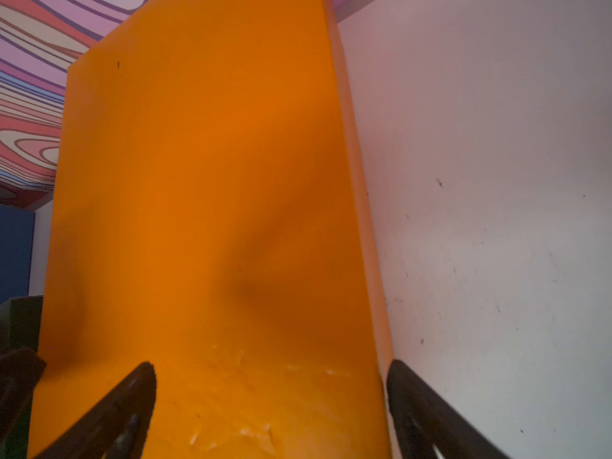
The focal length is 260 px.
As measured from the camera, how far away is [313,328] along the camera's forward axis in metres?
0.113

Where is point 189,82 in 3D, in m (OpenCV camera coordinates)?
(-0.075, -0.089, 0.158)

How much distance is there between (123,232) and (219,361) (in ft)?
0.345

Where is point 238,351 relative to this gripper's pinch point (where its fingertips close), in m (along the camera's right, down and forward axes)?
(-0.022, 0.005, 0.027)

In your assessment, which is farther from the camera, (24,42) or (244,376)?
(24,42)

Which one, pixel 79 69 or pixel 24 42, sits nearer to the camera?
pixel 79 69

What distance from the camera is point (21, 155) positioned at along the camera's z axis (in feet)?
1.161

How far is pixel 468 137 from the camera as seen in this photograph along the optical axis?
0.693 ft

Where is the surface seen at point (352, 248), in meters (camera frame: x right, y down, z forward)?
(0.019, 0.007, 0.113)

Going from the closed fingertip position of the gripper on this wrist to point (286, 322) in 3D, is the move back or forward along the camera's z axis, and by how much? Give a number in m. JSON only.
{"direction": "forward", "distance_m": 0.022}

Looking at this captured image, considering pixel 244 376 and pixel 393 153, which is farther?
pixel 393 153

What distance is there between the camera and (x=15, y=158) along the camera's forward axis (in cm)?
35.6

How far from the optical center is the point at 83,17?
0.230 meters

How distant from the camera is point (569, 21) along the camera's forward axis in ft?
0.670

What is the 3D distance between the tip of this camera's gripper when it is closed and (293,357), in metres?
0.019

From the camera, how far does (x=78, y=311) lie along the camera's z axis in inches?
6.41

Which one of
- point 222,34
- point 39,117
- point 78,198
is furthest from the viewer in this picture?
point 39,117

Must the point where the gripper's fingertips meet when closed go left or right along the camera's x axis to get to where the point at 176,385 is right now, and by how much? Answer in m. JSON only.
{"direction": "left", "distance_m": 0.058}

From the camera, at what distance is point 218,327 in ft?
0.415

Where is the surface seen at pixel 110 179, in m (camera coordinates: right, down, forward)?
(-0.143, -0.034, 0.172)

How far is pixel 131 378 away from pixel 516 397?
218 millimetres

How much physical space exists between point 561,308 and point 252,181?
20.2 centimetres

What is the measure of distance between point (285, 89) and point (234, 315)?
11.1 cm

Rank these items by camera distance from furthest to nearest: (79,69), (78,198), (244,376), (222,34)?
(79,69) > (78,198) > (222,34) > (244,376)

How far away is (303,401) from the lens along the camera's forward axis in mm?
109

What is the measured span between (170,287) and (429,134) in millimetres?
219

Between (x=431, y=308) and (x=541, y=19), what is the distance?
0.694 feet
